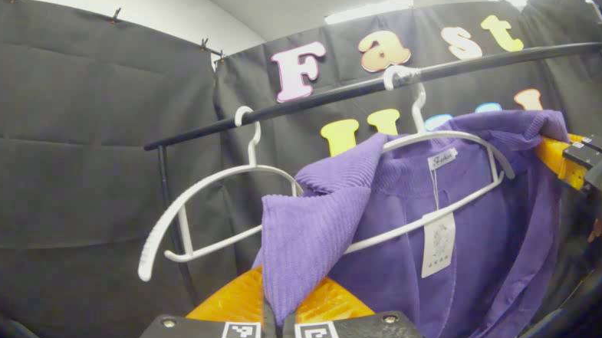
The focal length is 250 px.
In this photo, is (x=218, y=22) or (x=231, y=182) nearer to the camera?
(x=231, y=182)

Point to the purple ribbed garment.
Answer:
(311, 224)

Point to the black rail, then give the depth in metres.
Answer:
(365,86), 0.275 metres

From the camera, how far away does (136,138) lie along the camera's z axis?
811 mm

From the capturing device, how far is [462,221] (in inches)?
9.84

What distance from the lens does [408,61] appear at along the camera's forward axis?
2.993ft

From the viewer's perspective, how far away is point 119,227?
0.69 m

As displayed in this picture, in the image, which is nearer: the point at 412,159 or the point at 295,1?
the point at 412,159

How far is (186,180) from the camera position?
0.99 m

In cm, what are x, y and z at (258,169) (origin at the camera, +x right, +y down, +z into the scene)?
(-6.2, 0.1, 36.0)

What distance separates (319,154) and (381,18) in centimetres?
84.8

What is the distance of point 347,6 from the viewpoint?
2.23 meters

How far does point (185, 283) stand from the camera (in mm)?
449

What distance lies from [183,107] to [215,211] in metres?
0.58

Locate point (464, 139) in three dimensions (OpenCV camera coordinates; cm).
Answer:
(21.0, -3.4, 26.1)

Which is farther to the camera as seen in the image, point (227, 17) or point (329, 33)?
point (227, 17)

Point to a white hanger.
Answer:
[437, 135]

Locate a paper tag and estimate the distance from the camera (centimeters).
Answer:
(439,244), 23.8 centimeters

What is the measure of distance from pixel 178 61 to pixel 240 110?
1042 millimetres

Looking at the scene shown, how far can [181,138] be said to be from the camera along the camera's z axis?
0.40 meters

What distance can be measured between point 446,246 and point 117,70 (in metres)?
1.21
